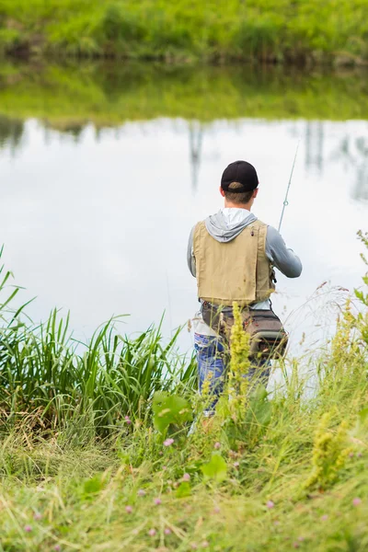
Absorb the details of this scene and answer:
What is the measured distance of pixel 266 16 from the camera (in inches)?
1715

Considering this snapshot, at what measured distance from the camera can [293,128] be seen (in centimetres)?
2783

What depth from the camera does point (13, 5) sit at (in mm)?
48344

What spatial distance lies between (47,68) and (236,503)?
39.2 m

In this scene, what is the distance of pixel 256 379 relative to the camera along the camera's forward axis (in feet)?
20.0

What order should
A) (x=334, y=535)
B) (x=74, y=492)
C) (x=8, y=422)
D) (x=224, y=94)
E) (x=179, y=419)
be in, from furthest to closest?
1. (x=224, y=94)
2. (x=8, y=422)
3. (x=179, y=419)
4. (x=74, y=492)
5. (x=334, y=535)

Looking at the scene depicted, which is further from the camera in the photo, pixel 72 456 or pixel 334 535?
pixel 72 456

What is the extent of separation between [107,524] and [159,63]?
42.0 meters

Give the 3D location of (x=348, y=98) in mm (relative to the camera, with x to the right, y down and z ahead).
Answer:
(3324, -3584, 32656)

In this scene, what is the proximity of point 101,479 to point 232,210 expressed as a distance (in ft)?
5.77

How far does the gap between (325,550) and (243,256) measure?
8.12ft

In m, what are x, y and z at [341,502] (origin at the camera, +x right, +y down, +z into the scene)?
(0.43, 0.62, 4.39)

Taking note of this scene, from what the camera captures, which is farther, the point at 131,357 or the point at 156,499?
the point at 131,357

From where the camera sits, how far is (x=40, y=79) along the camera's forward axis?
3872 centimetres

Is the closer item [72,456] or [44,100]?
[72,456]

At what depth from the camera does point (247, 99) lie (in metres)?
33.4

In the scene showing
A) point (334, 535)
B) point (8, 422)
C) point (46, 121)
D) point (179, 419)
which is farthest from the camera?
point (46, 121)

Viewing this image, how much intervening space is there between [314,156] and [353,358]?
56.8 feet

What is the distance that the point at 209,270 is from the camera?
652cm

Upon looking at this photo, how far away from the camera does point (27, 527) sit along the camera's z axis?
4406mm

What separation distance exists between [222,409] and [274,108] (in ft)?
86.3

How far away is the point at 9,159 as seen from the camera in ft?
75.5

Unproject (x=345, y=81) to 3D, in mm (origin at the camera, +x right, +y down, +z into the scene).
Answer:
(3771, -4545, 37687)
